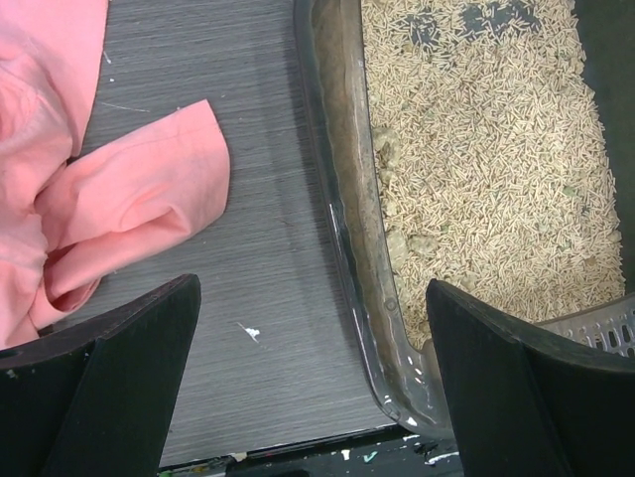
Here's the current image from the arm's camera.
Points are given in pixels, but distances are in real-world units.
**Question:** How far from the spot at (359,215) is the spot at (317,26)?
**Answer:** about 116 millimetres

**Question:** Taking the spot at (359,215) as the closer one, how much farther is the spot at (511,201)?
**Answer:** about 75 millimetres

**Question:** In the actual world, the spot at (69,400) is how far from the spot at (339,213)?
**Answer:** about 191 millimetres

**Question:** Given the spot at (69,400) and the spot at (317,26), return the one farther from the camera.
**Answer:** the spot at (317,26)

